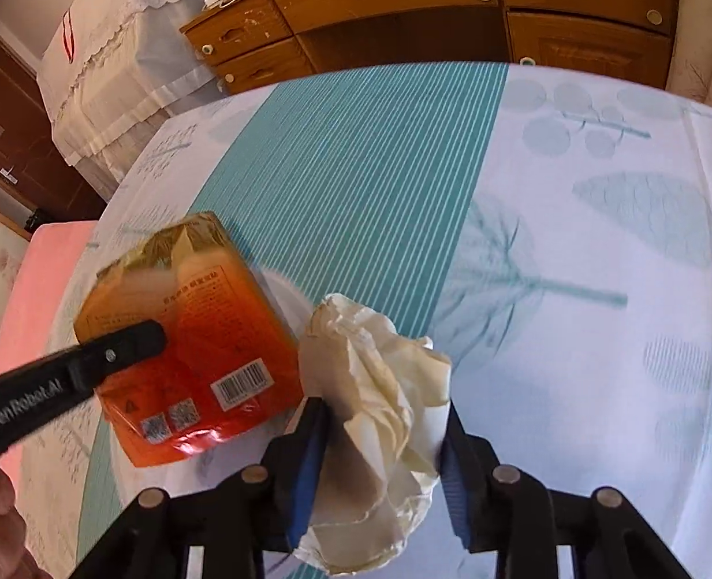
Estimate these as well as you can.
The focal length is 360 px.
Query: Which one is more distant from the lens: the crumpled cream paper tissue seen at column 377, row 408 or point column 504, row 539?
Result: The crumpled cream paper tissue seen at column 377, row 408 sits farther back.
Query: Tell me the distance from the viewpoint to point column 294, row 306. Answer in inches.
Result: Estimated at 7.3 inches.
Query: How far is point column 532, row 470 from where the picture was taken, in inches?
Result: I'd estimate 4.3 inches.
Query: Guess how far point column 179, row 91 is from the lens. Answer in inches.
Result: I'd say 35.3 inches.
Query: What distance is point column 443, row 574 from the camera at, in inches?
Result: I'd say 4.1 inches.
